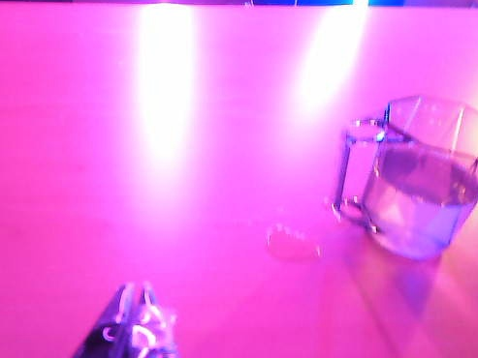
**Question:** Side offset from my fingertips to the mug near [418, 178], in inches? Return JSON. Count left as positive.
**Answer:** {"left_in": -6.6}

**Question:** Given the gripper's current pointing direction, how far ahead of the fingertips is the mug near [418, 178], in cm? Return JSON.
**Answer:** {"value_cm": 18.0}

